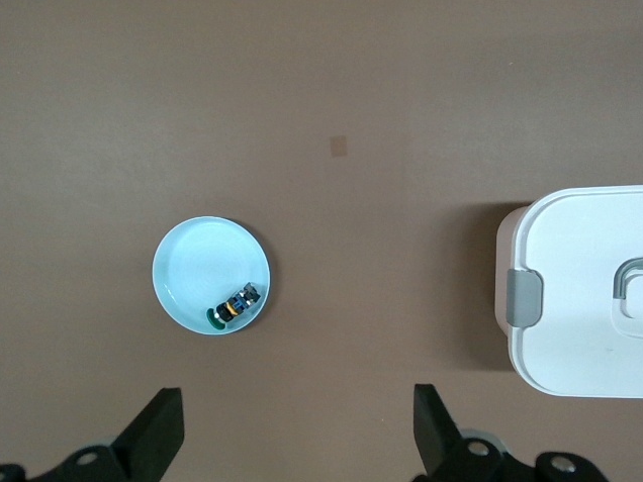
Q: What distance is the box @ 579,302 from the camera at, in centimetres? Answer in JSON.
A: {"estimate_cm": 42.2}
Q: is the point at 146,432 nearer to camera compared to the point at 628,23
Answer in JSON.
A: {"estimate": true}
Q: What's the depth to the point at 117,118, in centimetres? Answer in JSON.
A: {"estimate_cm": 60.4}
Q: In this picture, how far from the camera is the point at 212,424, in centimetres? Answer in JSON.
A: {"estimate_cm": 64.5}
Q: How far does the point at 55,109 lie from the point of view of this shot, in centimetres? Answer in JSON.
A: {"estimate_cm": 61.1}
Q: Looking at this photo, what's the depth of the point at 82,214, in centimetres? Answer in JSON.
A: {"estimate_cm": 62.6}
